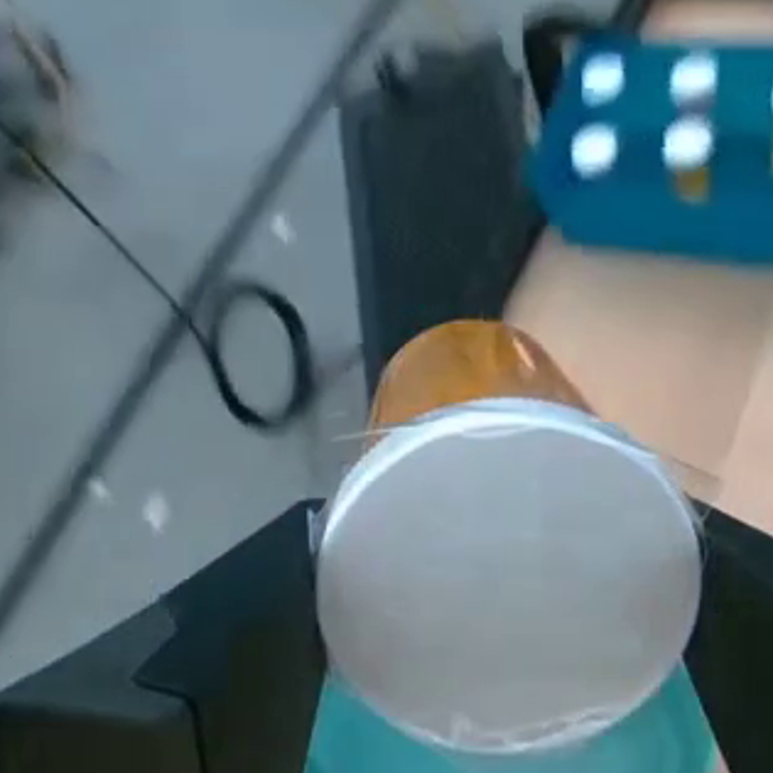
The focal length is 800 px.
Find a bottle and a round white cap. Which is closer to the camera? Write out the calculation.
Bottle: pixel (509, 715), depth ≈ 9.0 cm
Round white cap: pixel (607, 69), depth ≈ 49.7 cm
Comparison: 9.0 < 49.7
Closer to the camera: bottle
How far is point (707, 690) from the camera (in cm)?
9.3
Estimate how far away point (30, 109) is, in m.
2.552
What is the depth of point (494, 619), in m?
0.088
